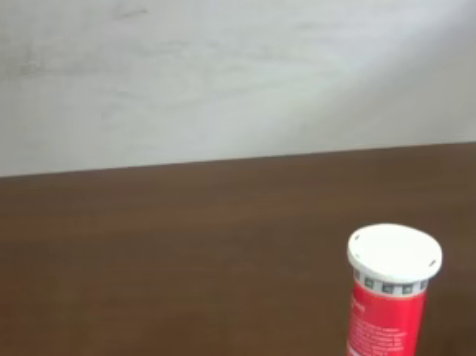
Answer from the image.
Is the pixel column number of the white cap @ (393,252) higher than that of the image's centre column?
yes

If the robot kept only the right half of the image, would the white cap @ (393,252) still be visible?
yes

